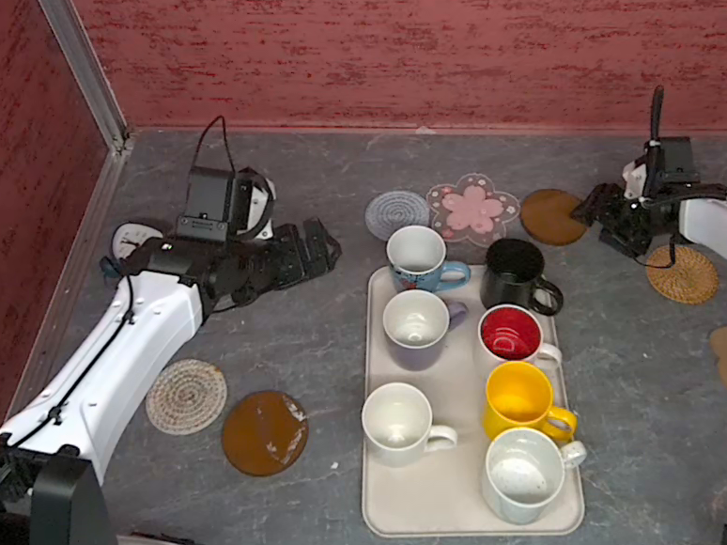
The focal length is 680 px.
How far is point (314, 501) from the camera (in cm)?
84.2
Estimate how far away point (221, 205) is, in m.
0.658
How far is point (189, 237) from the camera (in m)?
0.660
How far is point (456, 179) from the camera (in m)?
1.171
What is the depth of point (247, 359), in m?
0.965
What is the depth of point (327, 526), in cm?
82.5
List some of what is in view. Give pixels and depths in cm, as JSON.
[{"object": "dark glossy brown coaster", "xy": [265, 433], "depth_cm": 88.8}, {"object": "grey round coaster", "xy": [387, 212], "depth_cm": 111.9}, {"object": "red interior mug", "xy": [508, 332], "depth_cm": 95.6}, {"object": "beige serving tray", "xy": [475, 433], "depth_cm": 89.6}, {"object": "blue floral mug", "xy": [416, 253], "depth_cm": 100.2}, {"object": "yellow mug", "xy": [518, 396], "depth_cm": 89.5}]
